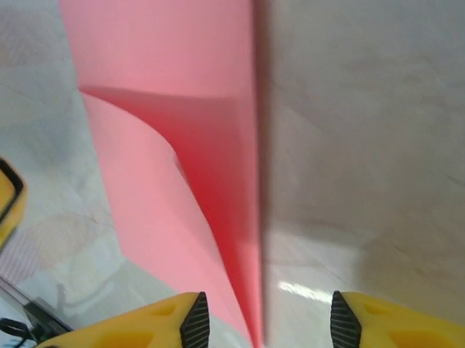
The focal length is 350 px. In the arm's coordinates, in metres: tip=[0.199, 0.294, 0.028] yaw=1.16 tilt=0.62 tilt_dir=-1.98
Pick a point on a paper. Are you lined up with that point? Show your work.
Paper: at (237, 231)
Spot straight below the gripper: (306, 268)
Offset right in the image ≈ -0.028 m
Offset up in the image ≈ 0.003 m
Image right, in the arm's axes = (cos(yaw), sin(yaw)) = (cos(1.16), sin(1.16)) = (0.399, 0.917)
Image up, in the arm's axes = (-sin(yaw), cos(yaw)) = (-0.917, 0.399)
Move = offset right · image right + offset up · image up = -0.028 · (0.399, 0.917) + 0.003 · (-0.917, 0.399) = (-0.014, -0.024) m
New position = tip + move = (0.199, 0.294) + (-0.014, -0.024) = (0.185, 0.270) m
Distance to move = √((-0.014)² + (-0.024)²) = 0.028 m
Lined up (within 0.02 m)? 0.028 ≥ 0.02, so no
